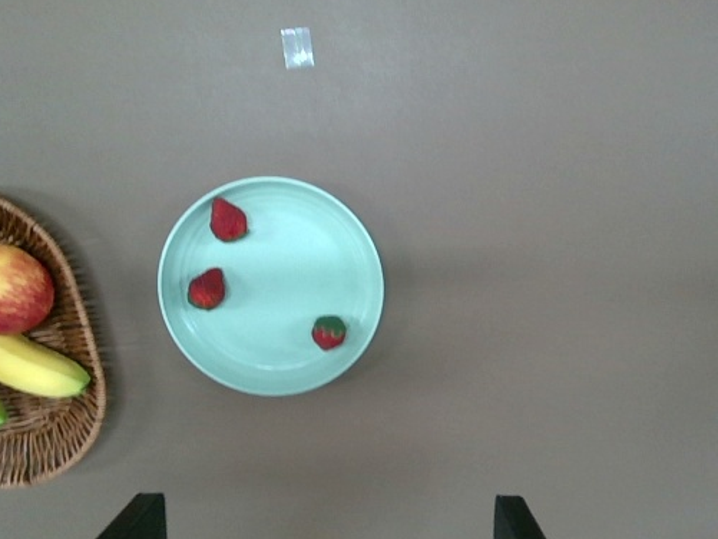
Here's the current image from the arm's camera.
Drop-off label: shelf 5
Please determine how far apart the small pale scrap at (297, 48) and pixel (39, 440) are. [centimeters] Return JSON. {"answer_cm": 43.0}
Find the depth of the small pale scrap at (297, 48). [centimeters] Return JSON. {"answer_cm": 47.6}
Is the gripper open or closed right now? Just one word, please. Open
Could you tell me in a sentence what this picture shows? A turquoise plate holding three strawberries sits on a grey surface beside a wicker basket of fruit, with two dark gripper fingers at the bottom edge.
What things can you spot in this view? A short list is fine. Plate, strawberries, wicker basket, apple, banana, shiny tape piece, gripper fingers
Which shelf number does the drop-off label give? The drop-off label gives shelf 5.
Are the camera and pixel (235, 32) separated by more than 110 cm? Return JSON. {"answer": false}
